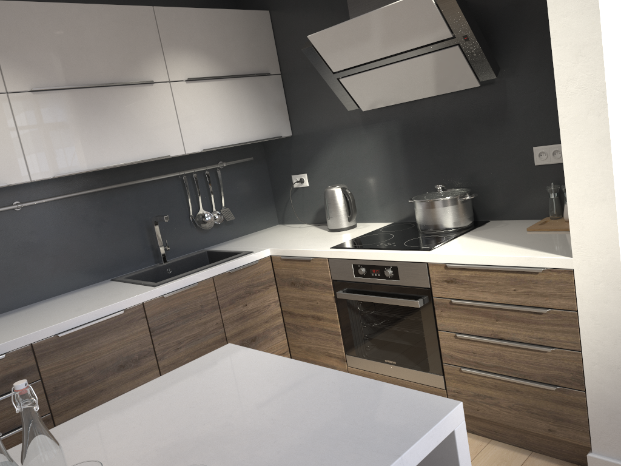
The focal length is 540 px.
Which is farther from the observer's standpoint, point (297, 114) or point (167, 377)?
point (297, 114)

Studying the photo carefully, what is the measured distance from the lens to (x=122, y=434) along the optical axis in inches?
47.2

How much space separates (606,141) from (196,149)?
6.85ft

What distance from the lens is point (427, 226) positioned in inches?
103

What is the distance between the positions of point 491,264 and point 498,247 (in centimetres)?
13

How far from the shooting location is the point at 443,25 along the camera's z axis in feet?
7.55

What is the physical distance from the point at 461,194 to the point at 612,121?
899mm

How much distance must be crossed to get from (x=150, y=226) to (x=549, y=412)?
230cm

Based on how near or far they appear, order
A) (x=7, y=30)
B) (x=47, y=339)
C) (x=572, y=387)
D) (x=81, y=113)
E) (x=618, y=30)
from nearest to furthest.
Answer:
(x=618, y=30), (x=572, y=387), (x=47, y=339), (x=7, y=30), (x=81, y=113)

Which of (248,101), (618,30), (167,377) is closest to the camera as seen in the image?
(167,377)

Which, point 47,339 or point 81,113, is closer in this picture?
point 47,339

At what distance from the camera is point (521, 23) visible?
236 centimetres

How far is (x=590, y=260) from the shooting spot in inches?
71.6

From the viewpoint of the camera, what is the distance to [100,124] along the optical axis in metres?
2.67

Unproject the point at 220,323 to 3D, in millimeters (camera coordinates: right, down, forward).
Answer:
(-473, 476, 2823)

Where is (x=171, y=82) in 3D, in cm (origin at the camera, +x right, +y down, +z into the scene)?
(-76, -82, 294)

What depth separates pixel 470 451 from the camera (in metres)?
2.29

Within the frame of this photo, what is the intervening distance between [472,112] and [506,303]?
1.02m

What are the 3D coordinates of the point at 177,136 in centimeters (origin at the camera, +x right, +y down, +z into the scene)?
(-73, -53, 296)

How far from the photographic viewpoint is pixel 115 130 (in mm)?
2721

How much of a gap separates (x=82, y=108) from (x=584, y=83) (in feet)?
7.14

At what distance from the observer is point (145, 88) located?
2.84 metres

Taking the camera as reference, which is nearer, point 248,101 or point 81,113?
point 81,113
